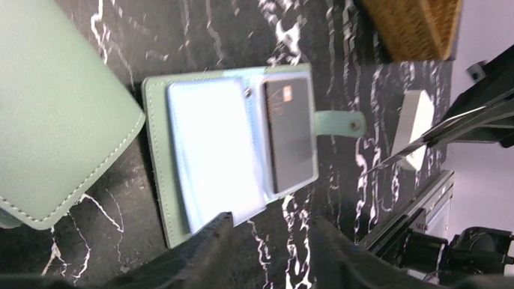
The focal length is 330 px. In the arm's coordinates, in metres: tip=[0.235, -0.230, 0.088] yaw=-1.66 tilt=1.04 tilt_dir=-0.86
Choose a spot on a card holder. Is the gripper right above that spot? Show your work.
Card holder: at (210, 131)
Spot straight below the gripper: (187, 198)
Gap right in the picture ≈ 0.020 m
Gap up in the picture ≈ 0.038 m
Picture right, in the arm's axes = (cos(yaw), sin(yaw)) = (cos(-1.66), sin(-1.66)) = (-0.089, -0.996)
Picture up, in the arm's axes = (-sin(yaw), cos(yaw)) = (0.996, -0.089)
Move = gap right × picture right + gap up × picture up = 0.020 × (-0.089, -0.996) + 0.038 × (0.996, -0.089) = (0.036, -0.023) m
New position = tip + move = (0.235, -0.230) + (0.036, -0.023) = (0.271, -0.253) m
Distance to move = √(0.036² + (-0.023)²) = 0.043 m
Lined up (within 0.02 m)? 0.043 ≥ 0.02, so no
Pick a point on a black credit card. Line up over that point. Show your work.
Black credit card: at (287, 91)
Spot straight below the gripper: (187, 198)
Gap right in the picture ≈ 0.095 m
Gap up in the picture ≈ 0.065 m
Picture right, in the arm's axes = (cos(yaw), sin(yaw)) = (cos(-1.66), sin(-1.66)) = (-0.089, -0.996)
Picture up, in the arm's axes = (-sin(yaw), cos(yaw)) = (0.996, -0.089)
Move = gap right × picture right + gap up × picture up = 0.095 × (-0.089, -0.996) + 0.065 × (0.996, -0.089) = (0.056, -0.100) m
New position = tip + move = (0.235, -0.230) + (0.056, -0.100) = (0.291, -0.330) m
Distance to move = √(0.056² + (-0.100)²) = 0.115 m
Already lined up (within 0.02 m)? 0.115 ≥ 0.02, so no
